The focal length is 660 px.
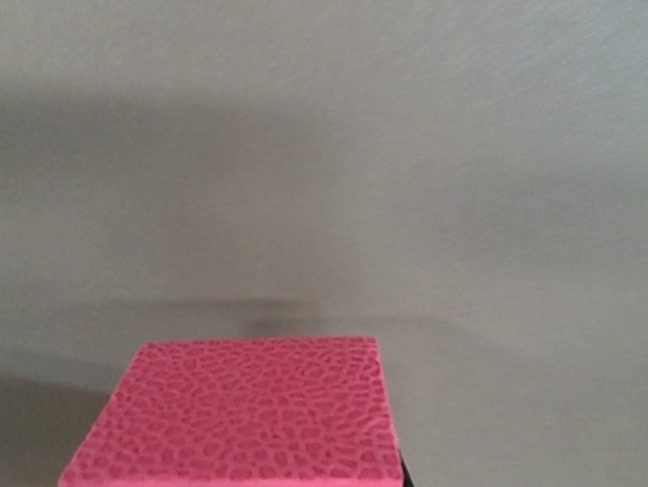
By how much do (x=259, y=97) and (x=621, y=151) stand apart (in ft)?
0.349

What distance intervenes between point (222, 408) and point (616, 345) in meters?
0.134

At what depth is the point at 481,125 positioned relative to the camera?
19.2 cm

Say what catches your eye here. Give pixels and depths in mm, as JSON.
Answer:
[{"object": "red block", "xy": [242, 462], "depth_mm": 116}]

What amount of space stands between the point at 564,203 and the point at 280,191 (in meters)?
0.085

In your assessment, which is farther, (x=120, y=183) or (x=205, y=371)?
(x=120, y=183)

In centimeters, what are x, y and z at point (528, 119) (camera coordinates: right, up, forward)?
(5.9, 3.6, 19.1)

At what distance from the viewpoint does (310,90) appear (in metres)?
0.190

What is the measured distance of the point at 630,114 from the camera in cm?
19.0

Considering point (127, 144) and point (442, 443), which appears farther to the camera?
point (442, 443)

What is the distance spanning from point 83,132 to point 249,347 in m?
0.087

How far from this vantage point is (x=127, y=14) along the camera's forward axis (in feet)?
0.610

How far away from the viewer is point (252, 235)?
7.95 inches

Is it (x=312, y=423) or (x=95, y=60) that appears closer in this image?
(x=312, y=423)

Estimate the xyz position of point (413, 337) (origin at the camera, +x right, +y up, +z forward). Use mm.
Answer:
(28, -30, 209)

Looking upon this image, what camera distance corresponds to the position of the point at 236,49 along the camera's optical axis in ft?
0.616

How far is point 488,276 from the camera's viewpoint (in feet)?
0.666

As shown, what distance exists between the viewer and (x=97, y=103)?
0.193 metres
